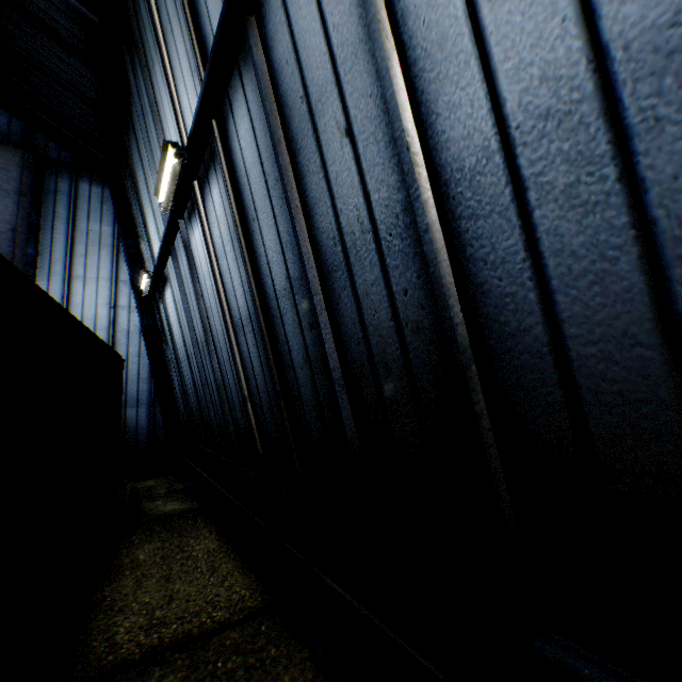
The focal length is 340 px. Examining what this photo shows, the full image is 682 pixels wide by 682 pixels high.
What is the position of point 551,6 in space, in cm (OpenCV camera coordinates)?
(87, -137, 140)

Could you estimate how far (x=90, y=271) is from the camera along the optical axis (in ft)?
38.2

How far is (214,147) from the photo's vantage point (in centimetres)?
446

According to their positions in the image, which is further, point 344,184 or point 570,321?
point 344,184

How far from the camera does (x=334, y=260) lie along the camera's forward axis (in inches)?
117

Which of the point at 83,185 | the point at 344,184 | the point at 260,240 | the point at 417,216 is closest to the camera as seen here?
the point at 417,216

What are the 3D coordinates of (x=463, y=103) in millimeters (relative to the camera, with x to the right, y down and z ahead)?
(637, -1238, 1780)

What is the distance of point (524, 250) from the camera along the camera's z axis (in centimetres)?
167

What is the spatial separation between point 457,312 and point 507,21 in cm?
136

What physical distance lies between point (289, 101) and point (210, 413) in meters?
6.71

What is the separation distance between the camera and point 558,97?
1.44 metres

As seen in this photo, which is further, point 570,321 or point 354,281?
point 354,281

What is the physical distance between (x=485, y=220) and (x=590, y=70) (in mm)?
662

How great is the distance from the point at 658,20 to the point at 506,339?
1.29 m

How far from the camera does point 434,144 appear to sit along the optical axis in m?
1.96

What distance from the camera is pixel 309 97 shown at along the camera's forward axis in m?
2.81

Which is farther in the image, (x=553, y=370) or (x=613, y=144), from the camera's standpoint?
(x=553, y=370)

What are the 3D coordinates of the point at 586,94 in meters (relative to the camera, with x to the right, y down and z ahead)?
(0.98, -0.99, 1.36)

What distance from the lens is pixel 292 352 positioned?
3.97 meters

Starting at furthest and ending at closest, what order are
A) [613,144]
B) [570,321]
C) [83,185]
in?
1. [83,185]
2. [570,321]
3. [613,144]

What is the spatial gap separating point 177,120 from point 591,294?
6.59 metres

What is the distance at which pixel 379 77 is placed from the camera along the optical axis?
7.18ft

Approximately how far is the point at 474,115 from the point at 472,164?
0.75 ft
